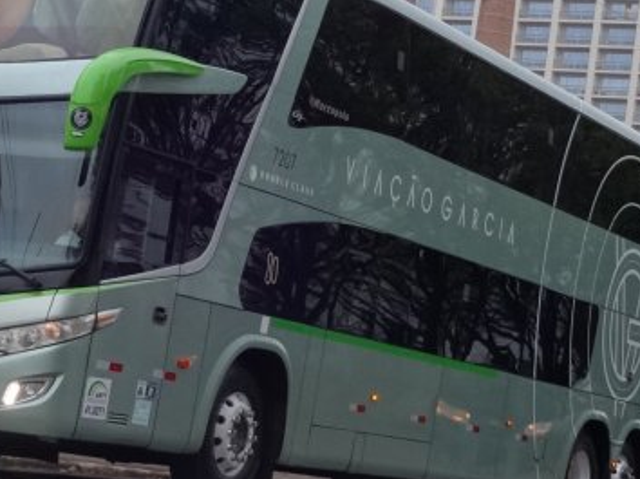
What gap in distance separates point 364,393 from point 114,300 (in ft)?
11.6

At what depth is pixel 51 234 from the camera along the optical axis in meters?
13.6

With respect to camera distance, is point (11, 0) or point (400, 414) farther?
point (400, 414)

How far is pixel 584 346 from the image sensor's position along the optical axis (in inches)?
819

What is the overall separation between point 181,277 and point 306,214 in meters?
1.60

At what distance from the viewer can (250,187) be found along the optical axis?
1486cm

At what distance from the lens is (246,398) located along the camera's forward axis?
50.5 feet

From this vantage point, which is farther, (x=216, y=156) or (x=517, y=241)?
(x=517, y=241)

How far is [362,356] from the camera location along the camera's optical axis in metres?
16.7

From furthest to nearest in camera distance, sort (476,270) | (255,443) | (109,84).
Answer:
(476,270) > (255,443) > (109,84)

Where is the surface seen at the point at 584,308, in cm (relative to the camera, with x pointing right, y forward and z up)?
(264, 2070, -68)

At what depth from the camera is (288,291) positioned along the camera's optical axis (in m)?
15.5

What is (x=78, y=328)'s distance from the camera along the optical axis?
1355 centimetres

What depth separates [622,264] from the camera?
21.5 meters

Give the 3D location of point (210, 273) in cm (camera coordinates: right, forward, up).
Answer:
(-78, 1461, -24)

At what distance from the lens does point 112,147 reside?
1360 centimetres

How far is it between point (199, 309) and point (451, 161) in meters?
3.84

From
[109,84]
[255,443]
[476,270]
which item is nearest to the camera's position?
[109,84]

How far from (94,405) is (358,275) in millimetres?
3351

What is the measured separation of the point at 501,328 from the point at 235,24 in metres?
5.51

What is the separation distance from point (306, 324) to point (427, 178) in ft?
6.88

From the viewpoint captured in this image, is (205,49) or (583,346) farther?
(583,346)

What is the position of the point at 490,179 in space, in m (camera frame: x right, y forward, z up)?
(1.52, 18.39, 0.53)
